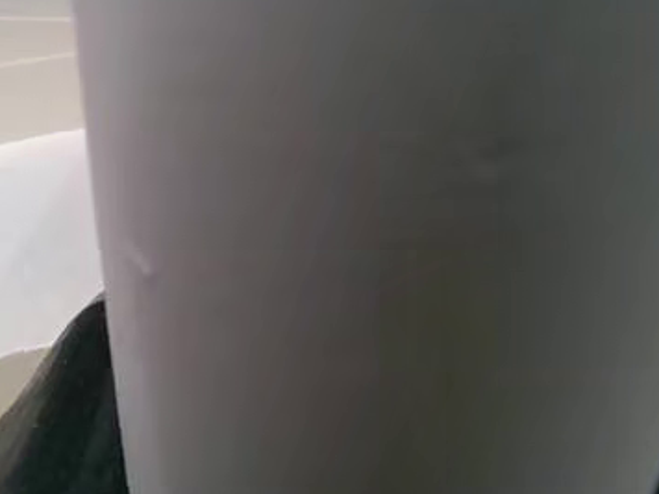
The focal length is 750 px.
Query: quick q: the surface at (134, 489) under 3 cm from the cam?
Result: No.
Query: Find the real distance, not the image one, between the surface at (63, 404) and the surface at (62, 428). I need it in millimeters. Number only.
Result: 2
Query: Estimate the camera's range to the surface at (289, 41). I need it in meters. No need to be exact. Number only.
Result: 0.05
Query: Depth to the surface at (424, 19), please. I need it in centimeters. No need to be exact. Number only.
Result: 5
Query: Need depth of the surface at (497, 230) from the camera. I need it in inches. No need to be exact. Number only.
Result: 2
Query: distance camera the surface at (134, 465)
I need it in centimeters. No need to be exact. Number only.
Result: 6
